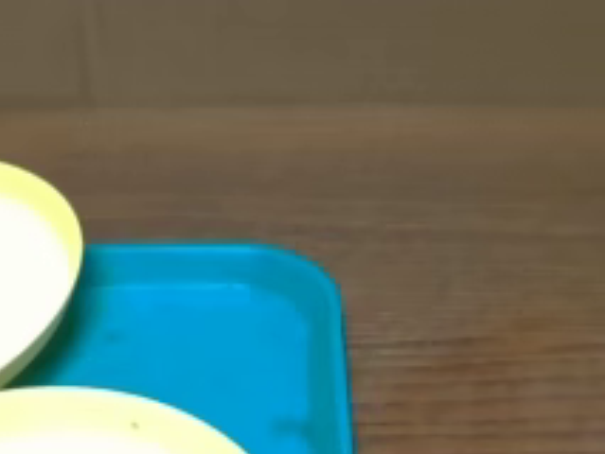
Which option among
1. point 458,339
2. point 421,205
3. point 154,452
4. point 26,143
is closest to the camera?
point 154,452

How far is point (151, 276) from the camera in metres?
0.440

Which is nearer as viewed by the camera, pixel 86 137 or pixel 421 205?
pixel 421 205

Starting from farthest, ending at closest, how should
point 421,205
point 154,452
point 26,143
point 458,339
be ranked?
point 26,143, point 421,205, point 458,339, point 154,452

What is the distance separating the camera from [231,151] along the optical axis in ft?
1.861

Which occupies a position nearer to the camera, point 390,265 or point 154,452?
point 154,452

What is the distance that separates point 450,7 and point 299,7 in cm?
9.8

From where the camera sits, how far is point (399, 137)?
583 millimetres

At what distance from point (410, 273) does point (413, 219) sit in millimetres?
53

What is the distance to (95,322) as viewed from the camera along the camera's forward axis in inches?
16.39

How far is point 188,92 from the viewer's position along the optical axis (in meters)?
0.635

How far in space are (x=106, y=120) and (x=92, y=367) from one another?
0.263 m

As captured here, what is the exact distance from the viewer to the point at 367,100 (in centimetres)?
63.4

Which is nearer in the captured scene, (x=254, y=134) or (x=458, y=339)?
(x=458, y=339)

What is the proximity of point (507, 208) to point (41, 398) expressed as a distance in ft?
0.893

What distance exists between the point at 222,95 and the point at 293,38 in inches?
2.54

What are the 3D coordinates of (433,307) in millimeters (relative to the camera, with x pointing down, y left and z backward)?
(36, -58, -428)

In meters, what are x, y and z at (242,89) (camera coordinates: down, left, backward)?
(-0.096, 0.042, -0.633)

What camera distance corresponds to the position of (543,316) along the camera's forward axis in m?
0.421

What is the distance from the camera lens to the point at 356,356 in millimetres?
399

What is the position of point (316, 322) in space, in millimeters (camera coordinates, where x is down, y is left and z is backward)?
(40, -5, -408)

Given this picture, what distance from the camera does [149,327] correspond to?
412 mm

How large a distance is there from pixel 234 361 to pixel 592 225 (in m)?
0.209
